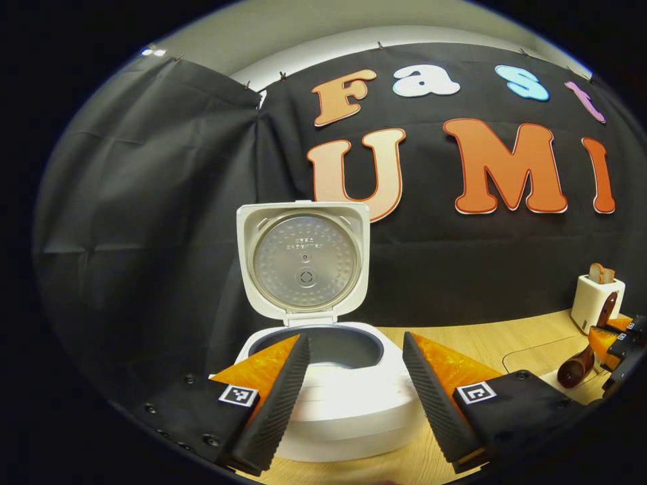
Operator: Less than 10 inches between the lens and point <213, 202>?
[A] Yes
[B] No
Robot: [B]
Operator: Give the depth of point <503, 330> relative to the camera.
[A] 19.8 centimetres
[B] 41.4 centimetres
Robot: [B]
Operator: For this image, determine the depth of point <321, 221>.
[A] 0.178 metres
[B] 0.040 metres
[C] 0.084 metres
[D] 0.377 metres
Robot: [D]
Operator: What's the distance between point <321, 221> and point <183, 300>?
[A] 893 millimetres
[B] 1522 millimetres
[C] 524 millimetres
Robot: [C]
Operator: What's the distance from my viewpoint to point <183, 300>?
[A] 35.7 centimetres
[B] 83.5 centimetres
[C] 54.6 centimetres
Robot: [C]
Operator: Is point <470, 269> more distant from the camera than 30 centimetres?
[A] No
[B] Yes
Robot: [B]
